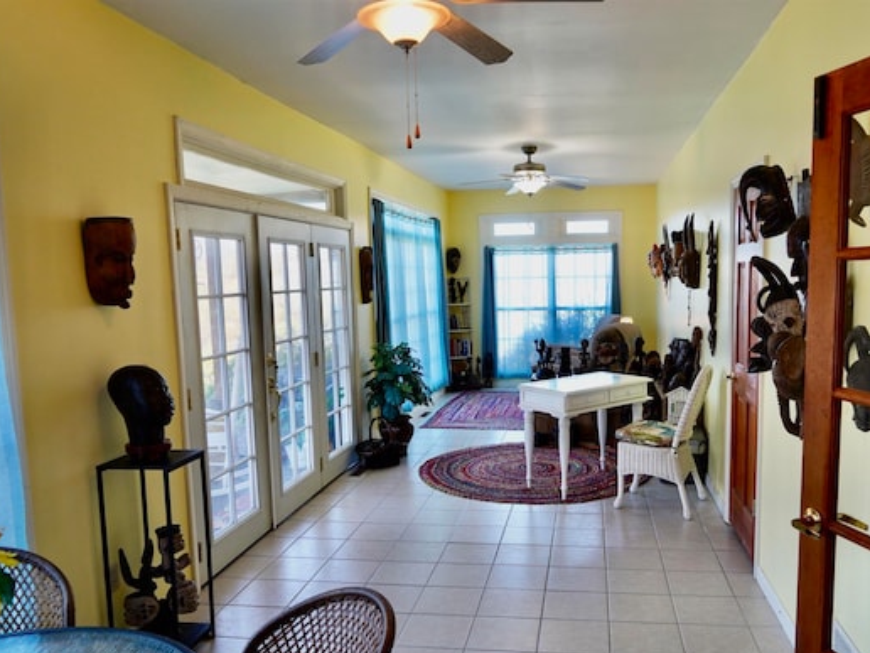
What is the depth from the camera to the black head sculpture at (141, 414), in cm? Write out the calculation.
Edges: (131, 364), (163, 462)
Real size across the view ≈ 40.7 cm
Apparent size = √((163 - 131)² + (462 - 364)²) = 103 px
Focal length ≈ 670 px
Distance = focal length · real size / apparent size = 670 · 40.7 / 103 = 264.7 cm
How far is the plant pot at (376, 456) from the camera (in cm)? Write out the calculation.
Edges: (356, 456), (403, 453)
Real size across the view ≈ 37.7 cm
Apparent size = √((403 - 356)² + (456 - 453)²) = 47 px
Distance = focal length · real size / apparent size = 670 · 37.7 / 47 = 537.4 cm
